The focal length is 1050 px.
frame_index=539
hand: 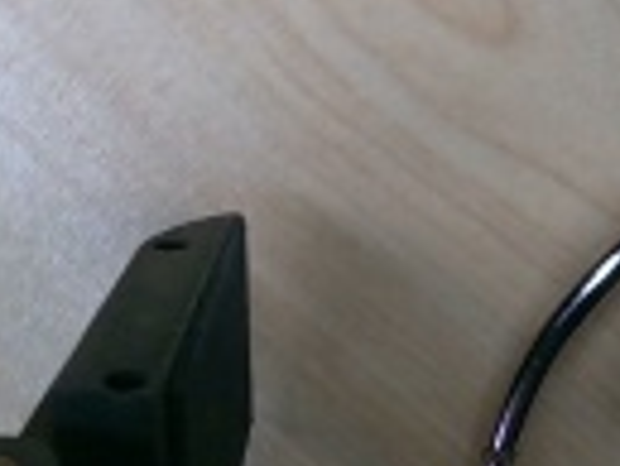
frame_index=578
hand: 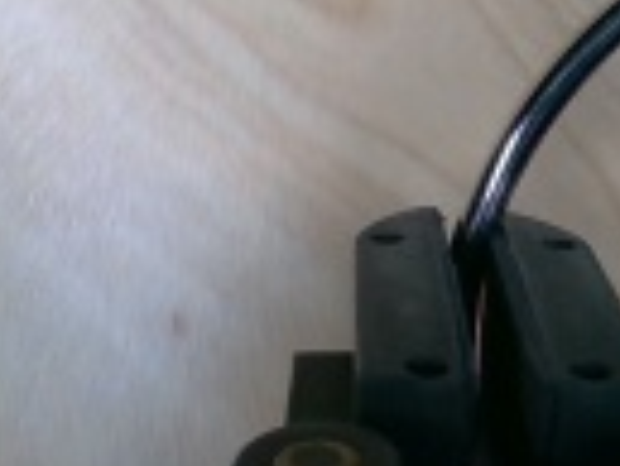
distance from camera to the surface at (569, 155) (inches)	5
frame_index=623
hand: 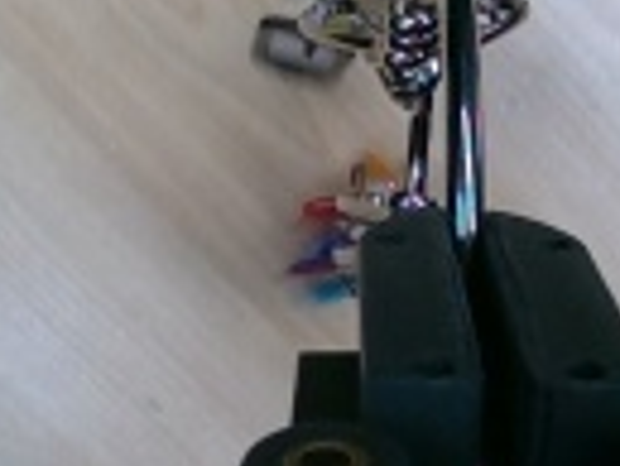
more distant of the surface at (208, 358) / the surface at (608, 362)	surface at (208, 358)
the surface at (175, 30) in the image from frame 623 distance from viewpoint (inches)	11
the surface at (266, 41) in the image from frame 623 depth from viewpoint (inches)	11
